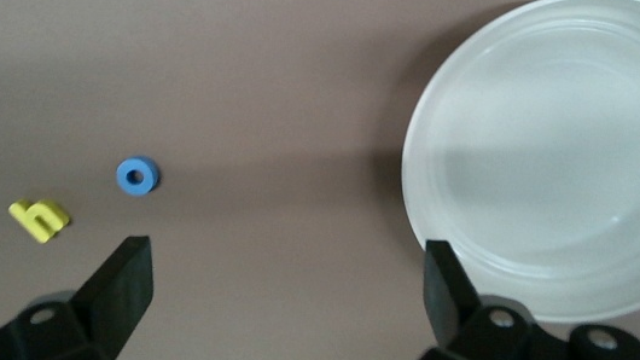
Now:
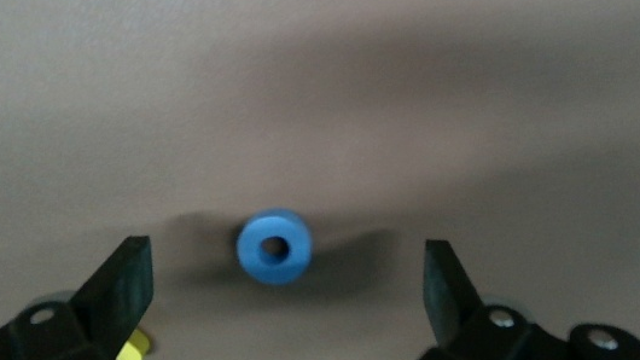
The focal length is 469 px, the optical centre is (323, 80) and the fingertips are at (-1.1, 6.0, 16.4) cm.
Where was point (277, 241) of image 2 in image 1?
[137, 173]
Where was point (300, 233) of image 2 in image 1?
[148, 171]
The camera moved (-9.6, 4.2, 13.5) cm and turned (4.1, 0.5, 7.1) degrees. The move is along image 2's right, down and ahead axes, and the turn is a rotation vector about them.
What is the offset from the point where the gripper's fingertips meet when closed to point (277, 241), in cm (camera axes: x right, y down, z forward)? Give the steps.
Same point in image 1: (137, 173)
Lens distortion: small
Without the rotation = (137, 173) rotated by (-4.1, -0.5, -7.1) degrees = (144, 232)
Parallax in x = 144 − 277 = -133 px
Pixels from centre = 144 − 323 = -179 px
Depth = (focal length × move right − pixels from centre × move ahead) / parallax = (469 × (-9.6) − (-179) × 13.5) / (-133) = (-4502.4 − (-2416.5)) / (-133) = -2085.9 / (-133) = 15.7 cm
Right of the camera = (x − centre x) × depth / focal length = (277 − 323) × 15.7 / 469 = -1.5 cm
Down from the camera = (y − centre y) × depth / focal length = (241 − 80) × 15.7 / 469 = 5.4 cm
Offset = (right, down, depth) − fingertips = (-1.5, 5.4, 15.7) − (-1.1, 6.0, 16.4) = (-0.4, -0.6, -0.7) cm
Between the fingers? yes
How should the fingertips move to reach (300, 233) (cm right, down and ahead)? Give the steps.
Same point in image 1: (148, 171)
Lens distortion: small
Without the rotation = (148, 171) rotated by (-4.1, -0.5, -7.1) degrees = (155, 228)
Parallax in x = 155 − 300 = -145 px
Pixels from centre = 155 − 323 = -168 px
Depth = (focal length × move right − pixels from centre × move ahead) / parallax = (469 × (-9.6) − (-168) × 13.5) / (-145) = (-4502.4 − (-2268)) / (-145) = -2234.4 / (-145) = 15.4 cm
Right of the camera = (x − centre x) × depth / focal length = (300 − 323) × 15.4 / 469 = -0.8 cm
Down from the camera = (y − centre y) × depth / focal length = (233 − 80) × 15.4 / 469 = 5.0 cm
Offset = (right, down, depth) − fingertips = (-0.8, 5.0, 15.4) − (-1.1, 6.0, 16.4) = (0.3, -1.0, -1.0) cm
Between the fingers? maybe
